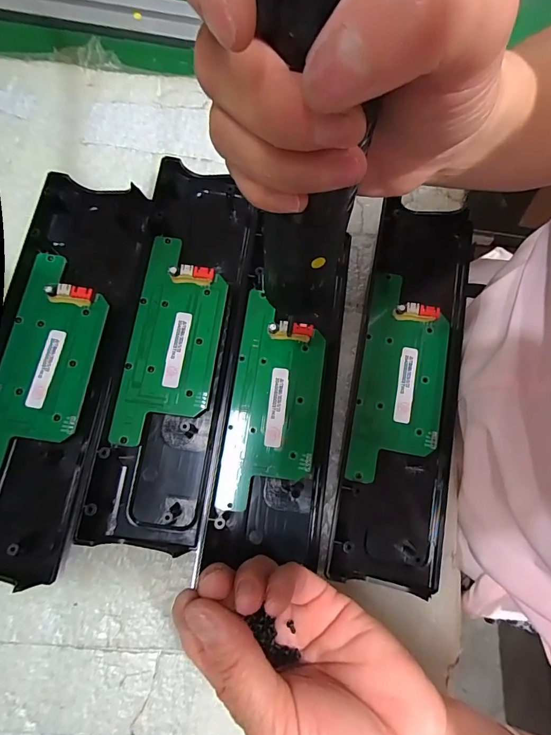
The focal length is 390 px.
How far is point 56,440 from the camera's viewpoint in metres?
0.239

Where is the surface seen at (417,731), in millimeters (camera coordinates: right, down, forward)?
(55, 142, 149)

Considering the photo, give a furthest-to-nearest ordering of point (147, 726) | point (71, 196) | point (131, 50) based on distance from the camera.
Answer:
1. point (131, 50)
2. point (71, 196)
3. point (147, 726)

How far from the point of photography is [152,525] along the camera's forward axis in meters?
0.235

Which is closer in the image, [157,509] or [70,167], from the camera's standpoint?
[157,509]

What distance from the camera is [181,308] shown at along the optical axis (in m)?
0.259

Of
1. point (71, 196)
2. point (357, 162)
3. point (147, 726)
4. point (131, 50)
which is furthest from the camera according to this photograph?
point (131, 50)

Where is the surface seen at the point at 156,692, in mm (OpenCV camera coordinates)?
(-65, 181, 220)

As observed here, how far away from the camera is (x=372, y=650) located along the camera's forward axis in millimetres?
168

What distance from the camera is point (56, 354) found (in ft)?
0.825

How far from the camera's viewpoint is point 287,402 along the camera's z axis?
0.804ft

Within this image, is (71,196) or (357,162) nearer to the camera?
(357,162)

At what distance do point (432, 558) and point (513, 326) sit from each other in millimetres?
144

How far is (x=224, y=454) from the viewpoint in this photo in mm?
238

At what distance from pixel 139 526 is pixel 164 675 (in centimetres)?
8.3

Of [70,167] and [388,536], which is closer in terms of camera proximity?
[388,536]

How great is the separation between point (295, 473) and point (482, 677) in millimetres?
1107

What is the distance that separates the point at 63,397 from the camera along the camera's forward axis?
246 mm

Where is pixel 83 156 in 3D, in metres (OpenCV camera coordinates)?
(-0.138, -0.153, 0.294)

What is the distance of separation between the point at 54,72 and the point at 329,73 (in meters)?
0.333

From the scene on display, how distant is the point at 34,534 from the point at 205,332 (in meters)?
0.155

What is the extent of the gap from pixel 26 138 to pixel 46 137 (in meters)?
0.014

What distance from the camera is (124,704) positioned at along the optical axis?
0.217m
